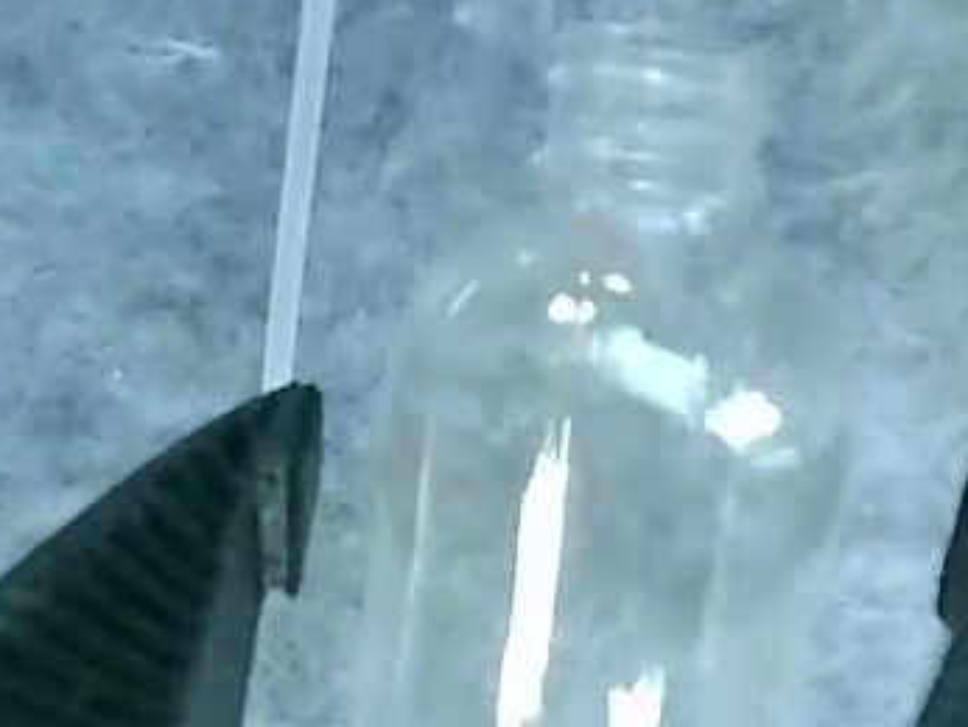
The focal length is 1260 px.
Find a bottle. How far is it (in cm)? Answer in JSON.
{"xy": [611, 448], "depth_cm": 14.1}
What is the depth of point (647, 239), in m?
0.136
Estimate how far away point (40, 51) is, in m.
0.126
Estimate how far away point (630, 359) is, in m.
0.139
